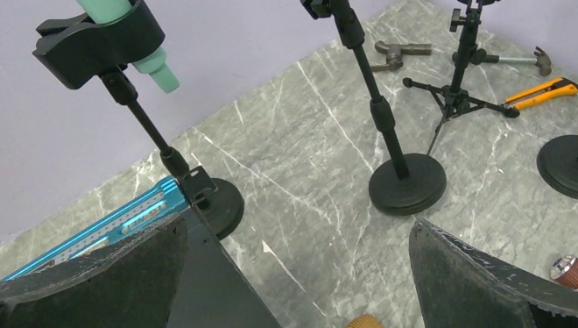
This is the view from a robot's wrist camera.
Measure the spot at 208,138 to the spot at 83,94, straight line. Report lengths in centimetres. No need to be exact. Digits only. 20
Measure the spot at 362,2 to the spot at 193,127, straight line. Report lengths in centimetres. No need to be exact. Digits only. 42
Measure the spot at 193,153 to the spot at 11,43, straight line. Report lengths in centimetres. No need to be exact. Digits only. 28
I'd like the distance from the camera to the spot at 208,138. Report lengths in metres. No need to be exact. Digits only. 0.68
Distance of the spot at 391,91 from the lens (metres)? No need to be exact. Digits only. 0.67
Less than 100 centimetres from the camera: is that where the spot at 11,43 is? Yes
